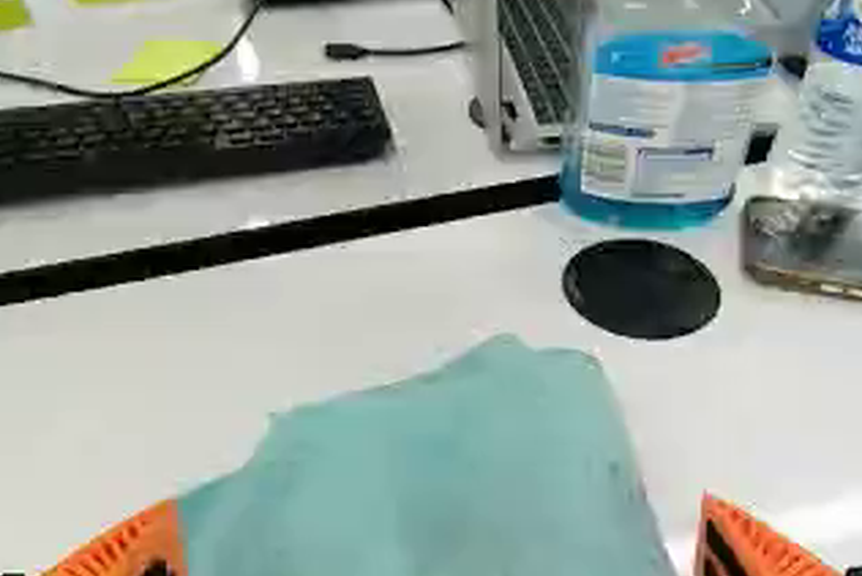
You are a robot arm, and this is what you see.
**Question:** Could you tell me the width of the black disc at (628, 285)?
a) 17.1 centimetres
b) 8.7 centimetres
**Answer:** b)

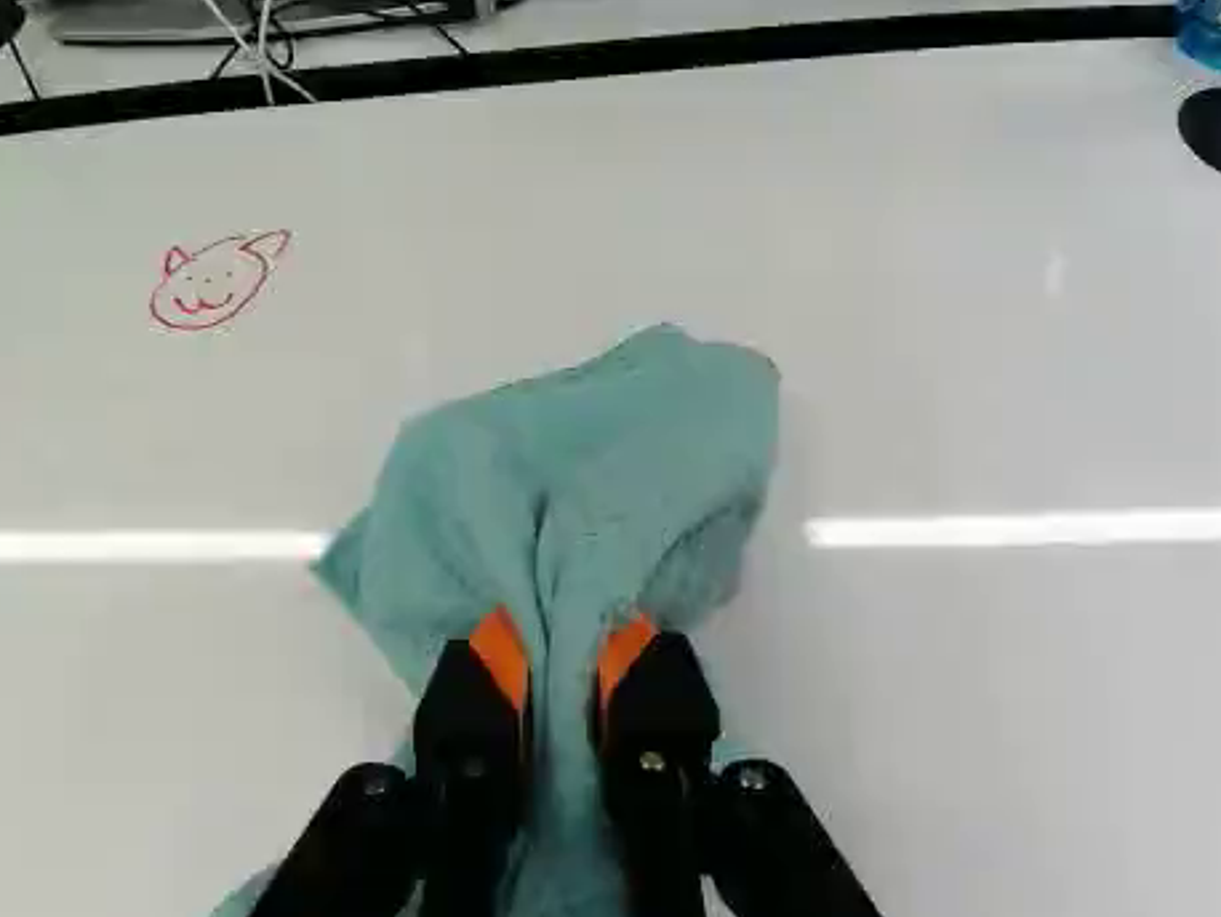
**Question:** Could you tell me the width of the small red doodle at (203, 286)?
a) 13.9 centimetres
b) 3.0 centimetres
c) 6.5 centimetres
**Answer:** c)

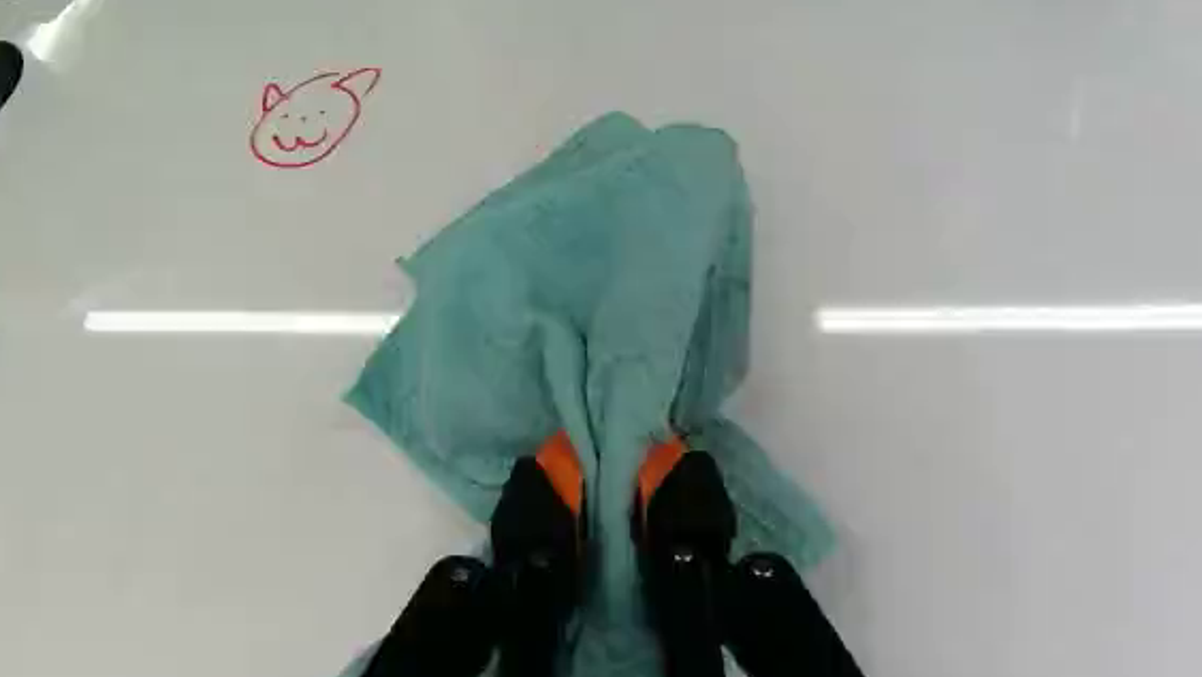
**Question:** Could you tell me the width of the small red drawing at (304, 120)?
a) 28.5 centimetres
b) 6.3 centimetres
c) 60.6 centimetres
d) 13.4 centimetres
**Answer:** b)

